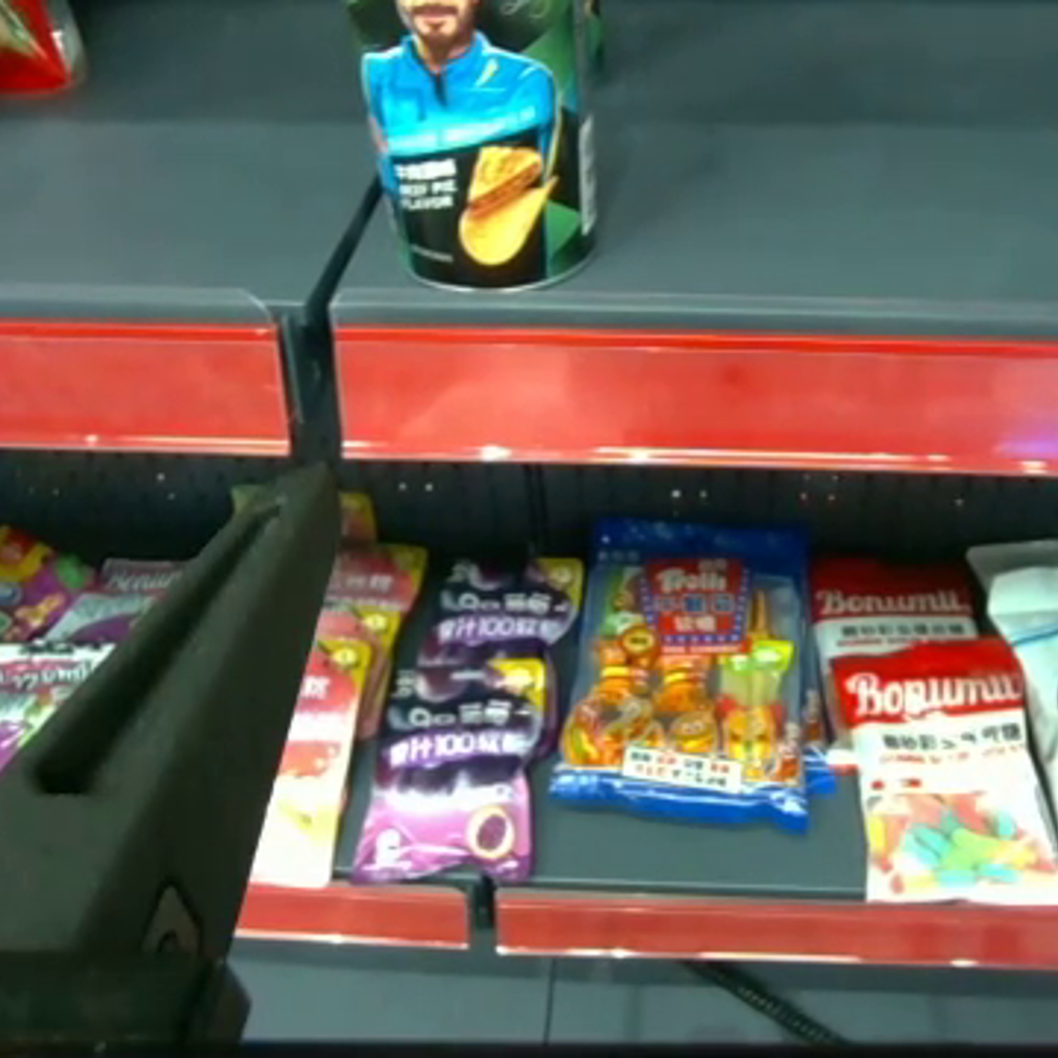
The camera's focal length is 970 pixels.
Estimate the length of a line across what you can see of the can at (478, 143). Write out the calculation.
Real size ≈ 6.0 cm
Edge pixels: (378, 147), (590, 140)
Size in the image = √((590 − 378)² + (147 − 140)²) = 212 px
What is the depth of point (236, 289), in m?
0.298
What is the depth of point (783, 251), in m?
0.308
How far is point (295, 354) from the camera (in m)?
0.295
